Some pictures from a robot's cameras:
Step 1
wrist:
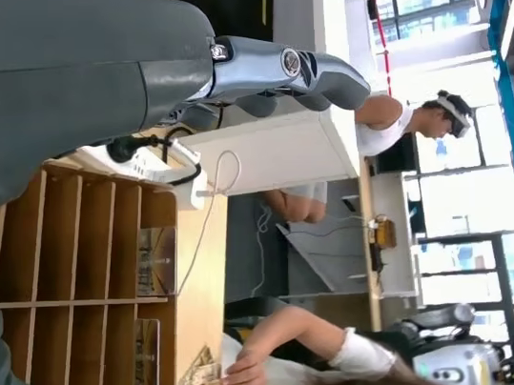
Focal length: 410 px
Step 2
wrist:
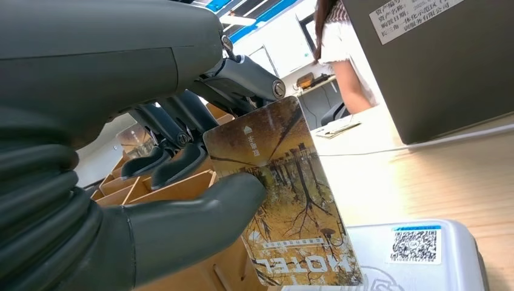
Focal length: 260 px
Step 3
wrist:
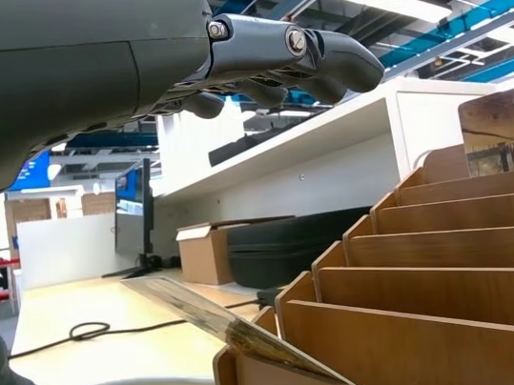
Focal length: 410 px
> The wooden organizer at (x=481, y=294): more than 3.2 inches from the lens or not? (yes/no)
yes
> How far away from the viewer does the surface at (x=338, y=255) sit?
7.7 inches
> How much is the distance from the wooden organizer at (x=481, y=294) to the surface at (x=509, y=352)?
0.8 inches
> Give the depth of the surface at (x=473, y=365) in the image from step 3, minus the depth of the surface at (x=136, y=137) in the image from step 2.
-6.5 inches
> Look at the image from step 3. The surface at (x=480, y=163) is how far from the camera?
7.6 inches
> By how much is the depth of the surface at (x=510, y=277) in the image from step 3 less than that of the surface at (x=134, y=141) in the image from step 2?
6.5 inches
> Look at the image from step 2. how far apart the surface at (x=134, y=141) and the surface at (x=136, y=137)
0.2 inches
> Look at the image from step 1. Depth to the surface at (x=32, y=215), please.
11.8 inches
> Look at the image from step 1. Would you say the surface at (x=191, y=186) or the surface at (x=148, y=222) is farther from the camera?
the surface at (x=191, y=186)
